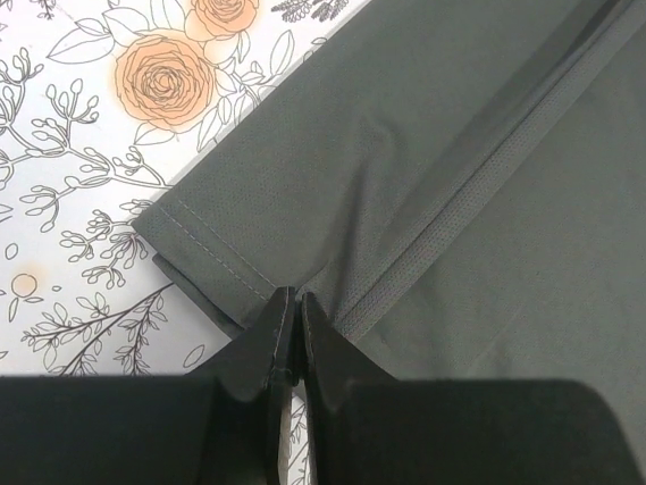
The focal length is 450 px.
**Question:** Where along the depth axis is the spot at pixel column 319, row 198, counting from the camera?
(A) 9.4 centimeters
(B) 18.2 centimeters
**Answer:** (B) 18.2 centimeters

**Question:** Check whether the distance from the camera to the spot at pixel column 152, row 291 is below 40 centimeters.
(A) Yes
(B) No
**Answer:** (A) Yes

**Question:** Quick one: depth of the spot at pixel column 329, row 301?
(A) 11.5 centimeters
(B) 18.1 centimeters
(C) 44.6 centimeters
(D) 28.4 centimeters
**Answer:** (B) 18.1 centimeters

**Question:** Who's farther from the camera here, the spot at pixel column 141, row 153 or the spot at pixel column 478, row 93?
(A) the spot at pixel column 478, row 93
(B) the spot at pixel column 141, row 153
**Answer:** (A) the spot at pixel column 478, row 93

